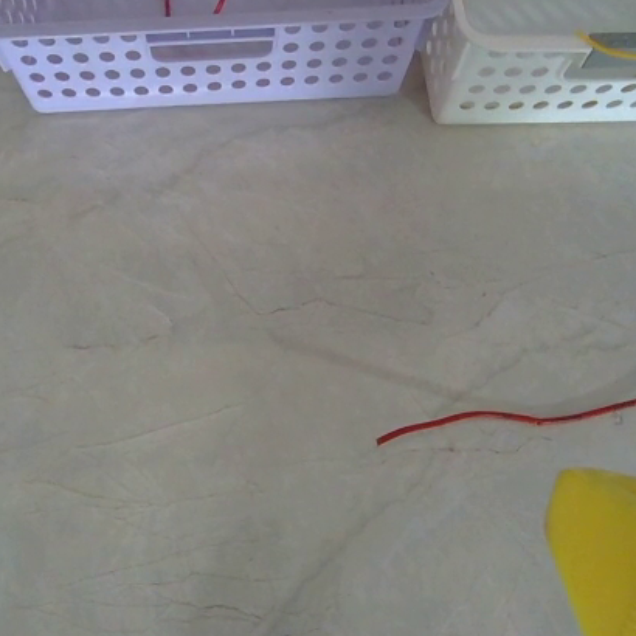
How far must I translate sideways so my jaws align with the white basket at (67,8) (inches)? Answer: Left: 4.7 inches.
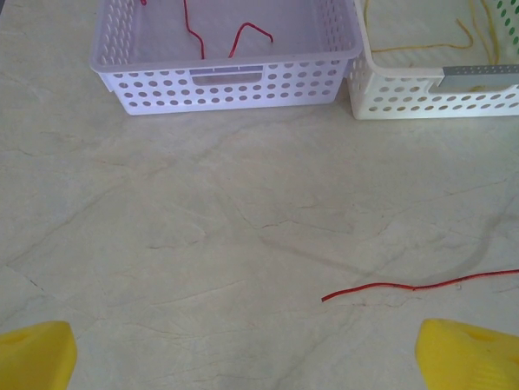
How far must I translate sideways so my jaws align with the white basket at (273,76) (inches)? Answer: Right: 1.2 inches.
